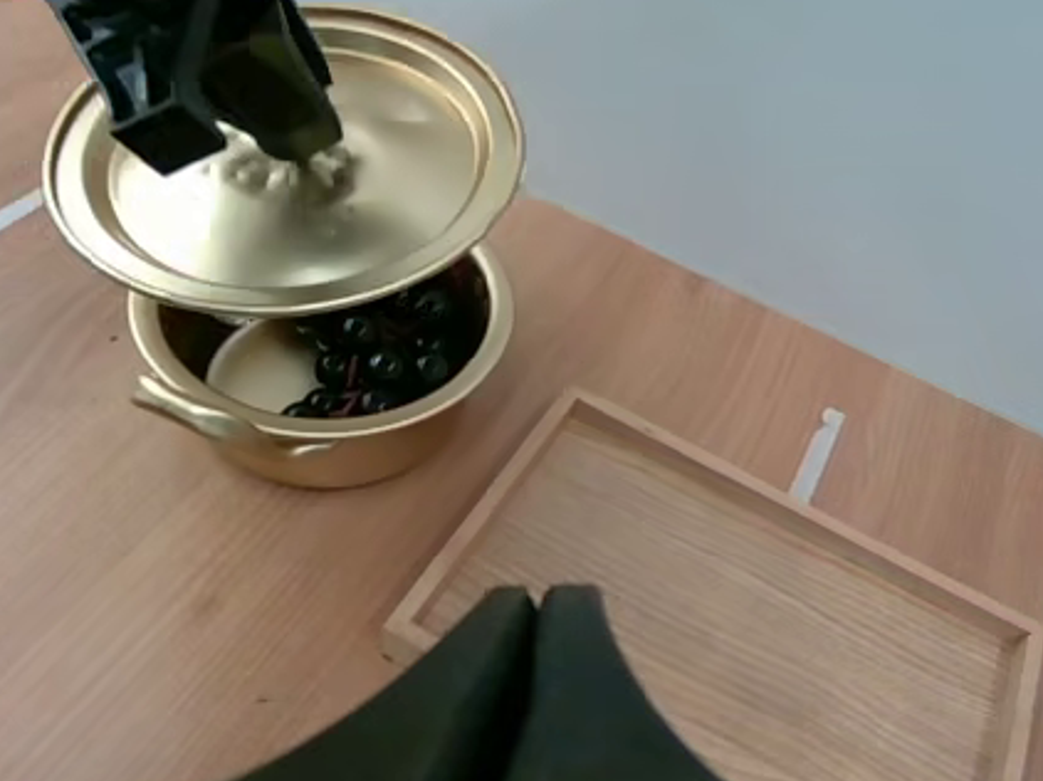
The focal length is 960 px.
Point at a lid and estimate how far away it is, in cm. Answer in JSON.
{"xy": [245, 233], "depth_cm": 35.1}
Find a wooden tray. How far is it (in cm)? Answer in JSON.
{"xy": [856, 690], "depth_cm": 42.7}
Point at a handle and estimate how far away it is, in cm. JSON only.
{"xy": [218, 426], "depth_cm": 35.7}
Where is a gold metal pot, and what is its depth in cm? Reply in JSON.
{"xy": [325, 455], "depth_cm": 40.8}
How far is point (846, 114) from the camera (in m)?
0.493
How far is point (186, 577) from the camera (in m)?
0.402
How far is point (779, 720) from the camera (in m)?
0.409
